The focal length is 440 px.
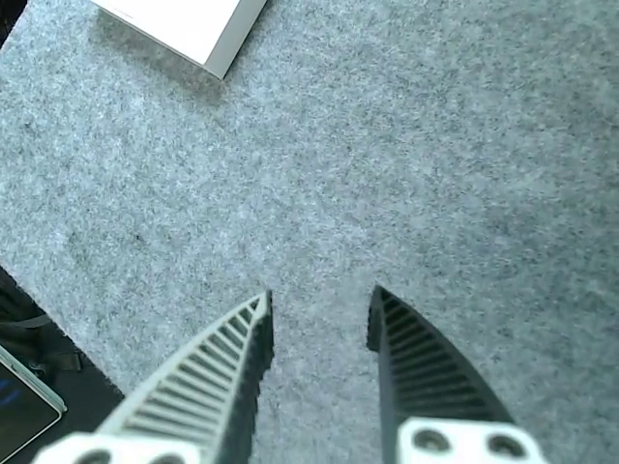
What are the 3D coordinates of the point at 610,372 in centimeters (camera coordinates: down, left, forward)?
(6.0, -13.1, 18.8)

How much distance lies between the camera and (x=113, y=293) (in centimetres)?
25.8

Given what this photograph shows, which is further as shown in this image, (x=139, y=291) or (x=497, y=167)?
(x=139, y=291)

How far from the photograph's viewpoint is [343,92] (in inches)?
8.80

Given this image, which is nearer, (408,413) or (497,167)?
(408,413)

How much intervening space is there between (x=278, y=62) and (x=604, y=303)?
19.3cm

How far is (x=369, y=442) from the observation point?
0.21m

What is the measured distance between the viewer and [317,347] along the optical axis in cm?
22.4

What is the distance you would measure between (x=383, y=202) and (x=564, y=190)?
80 mm

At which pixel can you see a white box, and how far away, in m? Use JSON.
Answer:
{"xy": [185, 23], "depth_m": 0.227}

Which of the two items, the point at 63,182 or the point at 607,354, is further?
the point at 63,182

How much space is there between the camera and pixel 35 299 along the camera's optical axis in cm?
27.3

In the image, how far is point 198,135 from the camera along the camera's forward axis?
246 millimetres

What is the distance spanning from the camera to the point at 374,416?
0.21 m

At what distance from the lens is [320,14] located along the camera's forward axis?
22.8cm

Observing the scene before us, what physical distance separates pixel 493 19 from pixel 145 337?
0.24 m

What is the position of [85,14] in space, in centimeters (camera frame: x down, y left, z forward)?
(-13.5, 13.7, 26.9)

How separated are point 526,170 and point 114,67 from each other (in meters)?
0.23
